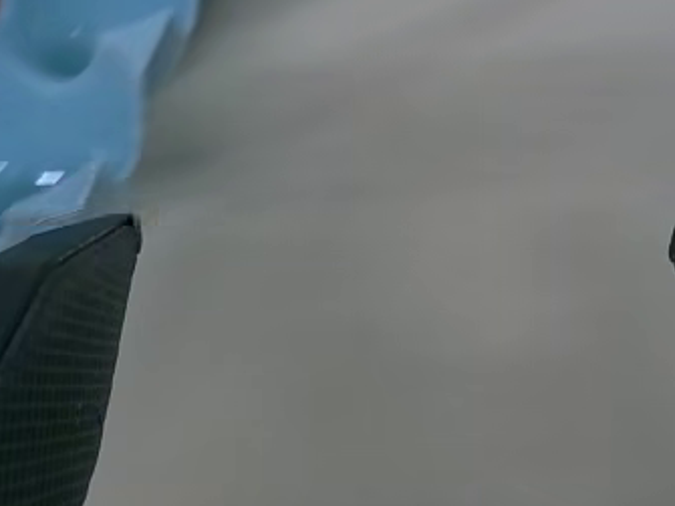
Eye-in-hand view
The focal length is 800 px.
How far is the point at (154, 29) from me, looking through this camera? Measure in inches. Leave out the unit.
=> 7.3
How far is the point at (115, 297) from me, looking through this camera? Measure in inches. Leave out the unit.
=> 3.7
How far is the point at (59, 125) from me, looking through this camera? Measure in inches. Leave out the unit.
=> 6.4
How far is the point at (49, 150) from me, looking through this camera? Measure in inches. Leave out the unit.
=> 6.4
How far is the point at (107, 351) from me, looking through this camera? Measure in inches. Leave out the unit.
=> 3.7
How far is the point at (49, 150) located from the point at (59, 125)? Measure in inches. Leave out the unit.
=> 0.2
